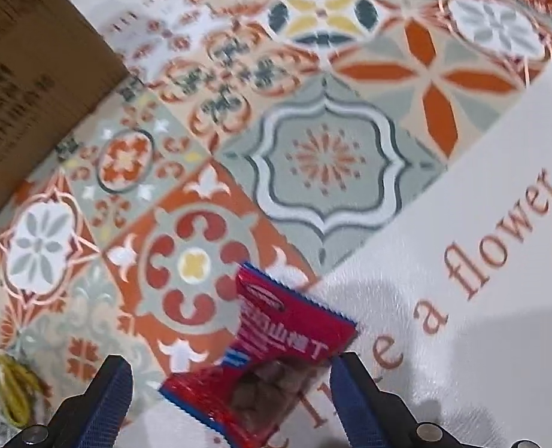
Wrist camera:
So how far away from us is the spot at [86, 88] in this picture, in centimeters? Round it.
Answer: roughly 25 centimeters
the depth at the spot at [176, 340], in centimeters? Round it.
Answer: roughly 18 centimeters
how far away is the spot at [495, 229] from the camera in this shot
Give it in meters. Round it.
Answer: roughly 0.16 meters
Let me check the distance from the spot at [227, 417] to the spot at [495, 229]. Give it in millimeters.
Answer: roughly 154 millimeters
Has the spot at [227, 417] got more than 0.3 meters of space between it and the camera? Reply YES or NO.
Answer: NO
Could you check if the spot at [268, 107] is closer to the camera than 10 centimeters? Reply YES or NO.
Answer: NO
